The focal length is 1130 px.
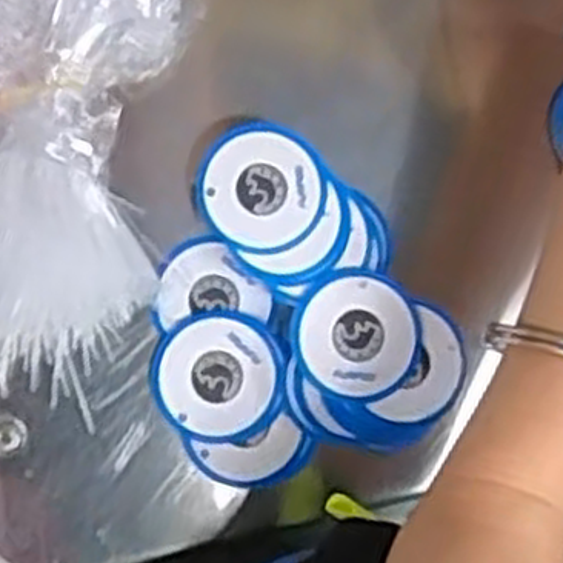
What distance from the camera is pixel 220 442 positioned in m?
0.443

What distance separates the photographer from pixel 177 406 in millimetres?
440

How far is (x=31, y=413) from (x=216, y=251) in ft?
0.308

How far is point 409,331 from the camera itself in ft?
1.449

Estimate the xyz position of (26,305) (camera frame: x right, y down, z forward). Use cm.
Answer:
(-9.1, 0.8, 40.3)

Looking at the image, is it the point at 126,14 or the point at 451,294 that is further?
the point at 451,294

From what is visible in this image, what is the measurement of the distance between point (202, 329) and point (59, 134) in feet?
0.312

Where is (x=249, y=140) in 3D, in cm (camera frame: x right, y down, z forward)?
(-1.2, -5.4, 43.2)

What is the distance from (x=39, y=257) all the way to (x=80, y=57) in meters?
0.075

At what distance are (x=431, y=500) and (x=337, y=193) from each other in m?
0.128

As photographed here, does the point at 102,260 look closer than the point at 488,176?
Yes

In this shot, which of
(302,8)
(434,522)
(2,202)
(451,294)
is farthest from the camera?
(302,8)

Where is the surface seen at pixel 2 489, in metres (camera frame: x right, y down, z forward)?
(-0.106, 0.079, 0.434)

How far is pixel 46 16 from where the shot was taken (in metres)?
0.405

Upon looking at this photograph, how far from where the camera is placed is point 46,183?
0.407 m

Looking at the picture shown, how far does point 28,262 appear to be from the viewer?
404 mm

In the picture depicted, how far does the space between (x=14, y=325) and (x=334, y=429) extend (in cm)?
13.1

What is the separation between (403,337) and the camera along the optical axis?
441 mm

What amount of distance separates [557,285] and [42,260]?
0.593 feet

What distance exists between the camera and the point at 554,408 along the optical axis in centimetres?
36.4

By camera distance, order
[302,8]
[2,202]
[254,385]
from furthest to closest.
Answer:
1. [302,8]
2. [254,385]
3. [2,202]

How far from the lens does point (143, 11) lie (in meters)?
0.417

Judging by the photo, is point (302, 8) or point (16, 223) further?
point (302, 8)
